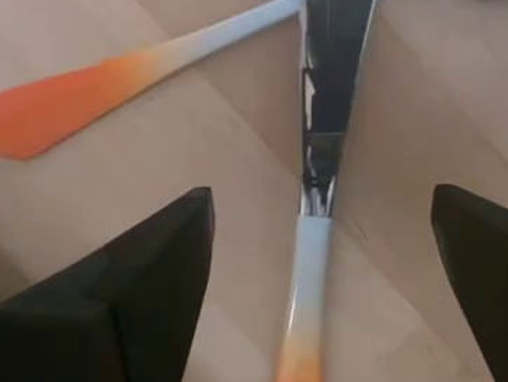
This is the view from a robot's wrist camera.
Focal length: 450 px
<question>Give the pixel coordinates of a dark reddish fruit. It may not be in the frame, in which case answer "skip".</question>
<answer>skip</answer>
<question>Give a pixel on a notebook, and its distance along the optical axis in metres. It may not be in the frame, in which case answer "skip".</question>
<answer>skip</answer>
<question>At which pixel can you see an orange-tipped handle, and how far away, in metres? It may not be in the frame, in which case answer "skip".</question>
<answer><306, 290>, 0.132 m</answer>
